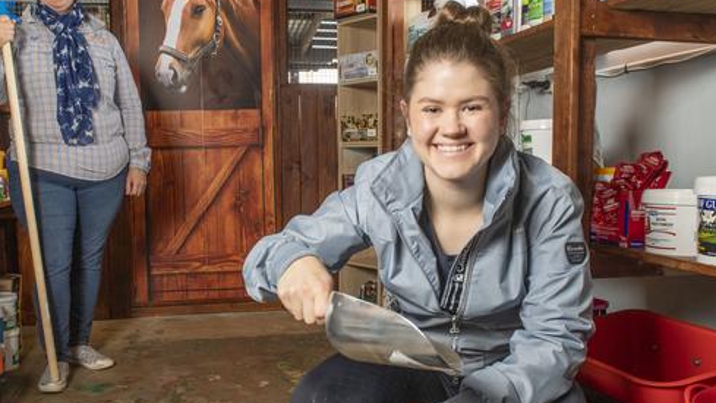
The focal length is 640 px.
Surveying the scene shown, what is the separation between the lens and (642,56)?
72.6 inches

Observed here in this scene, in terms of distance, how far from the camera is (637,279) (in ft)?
6.98

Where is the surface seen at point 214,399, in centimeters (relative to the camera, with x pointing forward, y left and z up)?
(217, 48, -66)

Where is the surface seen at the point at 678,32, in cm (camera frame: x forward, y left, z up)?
(142, -70, 37)

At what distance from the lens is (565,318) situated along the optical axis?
1092mm

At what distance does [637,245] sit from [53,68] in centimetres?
194

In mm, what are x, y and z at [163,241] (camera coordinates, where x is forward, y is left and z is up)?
(3274, 1004, -203)

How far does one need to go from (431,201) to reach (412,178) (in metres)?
0.08

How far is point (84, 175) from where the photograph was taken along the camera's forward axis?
2.24 metres

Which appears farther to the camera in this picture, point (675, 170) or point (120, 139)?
point (120, 139)

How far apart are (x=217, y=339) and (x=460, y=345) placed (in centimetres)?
190

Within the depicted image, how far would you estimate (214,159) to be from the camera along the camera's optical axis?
330 cm

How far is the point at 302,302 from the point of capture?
103 centimetres

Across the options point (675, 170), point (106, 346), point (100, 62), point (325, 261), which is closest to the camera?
point (325, 261)

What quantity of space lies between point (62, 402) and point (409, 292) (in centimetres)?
151

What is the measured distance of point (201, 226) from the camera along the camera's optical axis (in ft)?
10.9

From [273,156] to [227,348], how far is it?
1.07 m

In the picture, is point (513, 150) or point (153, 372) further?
point (153, 372)

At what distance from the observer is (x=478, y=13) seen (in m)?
1.28

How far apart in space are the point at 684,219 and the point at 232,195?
241 centimetres

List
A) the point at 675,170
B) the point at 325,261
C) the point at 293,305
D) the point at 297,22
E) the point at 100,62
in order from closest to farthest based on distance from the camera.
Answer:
the point at 293,305 < the point at 325,261 < the point at 675,170 < the point at 100,62 < the point at 297,22

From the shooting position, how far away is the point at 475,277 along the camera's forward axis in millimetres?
1162

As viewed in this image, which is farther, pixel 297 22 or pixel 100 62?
pixel 297 22
